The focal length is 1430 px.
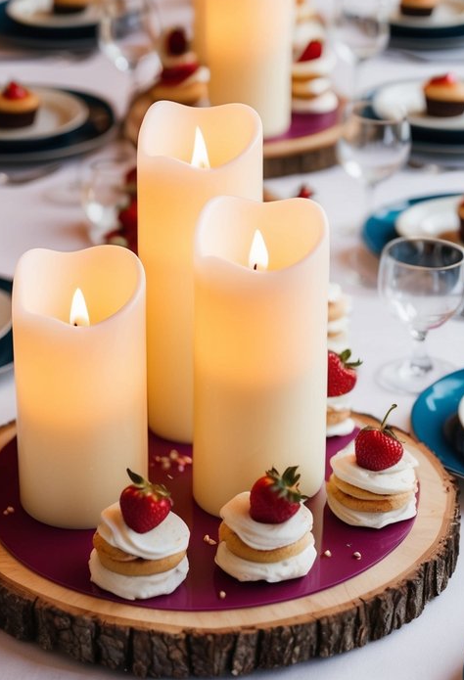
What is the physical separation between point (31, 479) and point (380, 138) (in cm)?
81

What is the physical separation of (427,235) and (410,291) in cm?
38

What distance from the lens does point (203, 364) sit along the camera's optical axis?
1.21m

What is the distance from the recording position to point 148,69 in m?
2.25

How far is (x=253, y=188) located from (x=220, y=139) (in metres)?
0.08

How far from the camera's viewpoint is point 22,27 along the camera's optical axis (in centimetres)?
270

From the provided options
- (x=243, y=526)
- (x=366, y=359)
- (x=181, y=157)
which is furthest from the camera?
(x=366, y=359)

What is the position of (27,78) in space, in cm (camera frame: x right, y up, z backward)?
(-37, 47, -254)

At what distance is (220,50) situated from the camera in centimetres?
200

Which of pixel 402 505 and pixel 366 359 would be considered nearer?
pixel 402 505

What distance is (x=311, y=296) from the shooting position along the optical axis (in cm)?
119

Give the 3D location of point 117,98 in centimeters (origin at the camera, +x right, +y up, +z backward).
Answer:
(-20, 42, -246)

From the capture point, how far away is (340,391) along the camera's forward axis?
1.39 meters

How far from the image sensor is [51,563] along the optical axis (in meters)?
1.22

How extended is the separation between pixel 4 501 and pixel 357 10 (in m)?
1.33

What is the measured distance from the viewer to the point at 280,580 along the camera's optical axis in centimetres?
120

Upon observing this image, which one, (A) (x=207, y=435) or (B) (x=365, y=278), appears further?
(B) (x=365, y=278)

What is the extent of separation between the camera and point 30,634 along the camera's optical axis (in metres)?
1.20

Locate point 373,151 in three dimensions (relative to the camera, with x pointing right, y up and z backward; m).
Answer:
(0.19, 0.25, -1.89)

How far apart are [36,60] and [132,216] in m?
1.12

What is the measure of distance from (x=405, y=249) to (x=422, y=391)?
17cm

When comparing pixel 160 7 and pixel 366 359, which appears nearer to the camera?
pixel 366 359

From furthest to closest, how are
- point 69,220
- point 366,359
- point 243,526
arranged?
point 69,220
point 366,359
point 243,526
